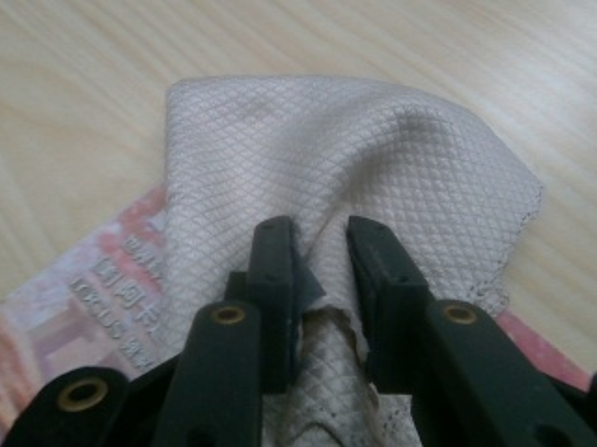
From where the picture was taken, the grey-white woven cloth located at 333,168 is about 4 in away.
The depth of the point at 109,116 is 6 in.
The point at 510,21 has a depth from the camera of 7 in.
In this image, the depth of the point at 366,339 is roughly 3 in.
The camera depth at the point at 523,243 is 5 in.
